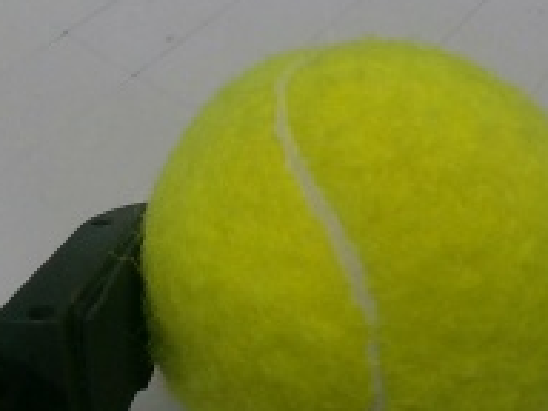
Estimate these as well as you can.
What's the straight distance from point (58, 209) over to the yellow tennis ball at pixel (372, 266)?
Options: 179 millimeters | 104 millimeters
104 millimeters
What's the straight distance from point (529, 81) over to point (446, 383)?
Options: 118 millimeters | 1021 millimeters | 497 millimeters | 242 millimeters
118 millimeters
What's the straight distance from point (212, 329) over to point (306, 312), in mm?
10 millimeters.
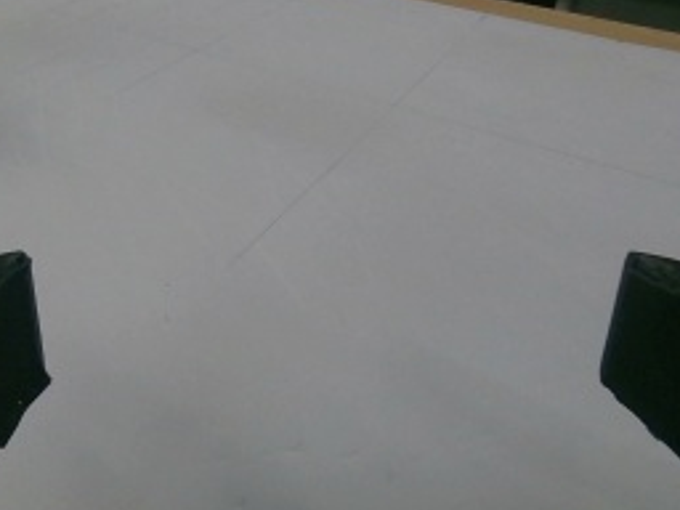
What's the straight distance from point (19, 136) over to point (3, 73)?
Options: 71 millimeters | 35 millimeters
71 millimeters
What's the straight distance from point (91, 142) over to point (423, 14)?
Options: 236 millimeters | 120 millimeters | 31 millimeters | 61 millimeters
236 millimeters
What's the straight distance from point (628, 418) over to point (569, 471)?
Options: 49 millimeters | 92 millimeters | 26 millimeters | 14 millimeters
26 millimeters
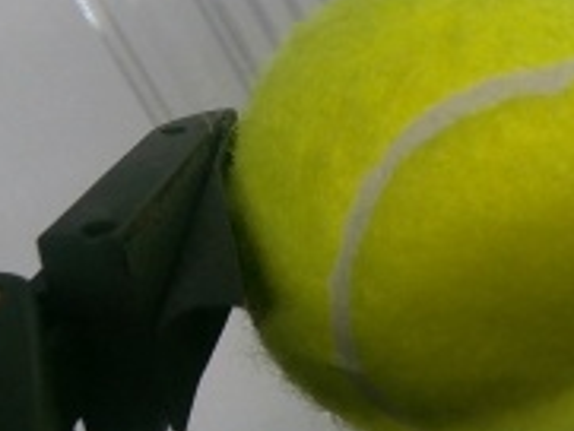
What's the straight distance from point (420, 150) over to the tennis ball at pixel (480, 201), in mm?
9 millimeters.
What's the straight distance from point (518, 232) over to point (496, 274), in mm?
5 millimeters.
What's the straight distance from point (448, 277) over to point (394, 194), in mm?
11 millimeters.
